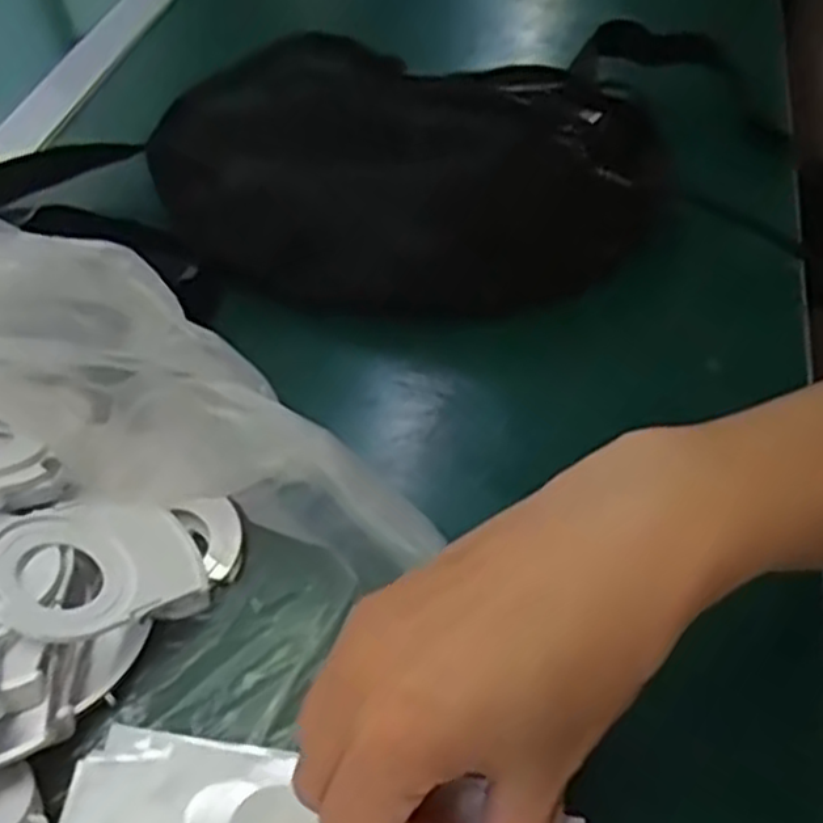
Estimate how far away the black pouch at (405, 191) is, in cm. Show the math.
Opposite edges: (148, 145), (652, 221)
Physical size ~ 26.4 cm
Apparent size = sqrt((652 - 148)**2 + (221 - 145)**2) = 510 px
Focal length ~ 960 px
Distance = focal length * physical size / apparent size = 960 * 26.4 / 510 = 49.7 cm
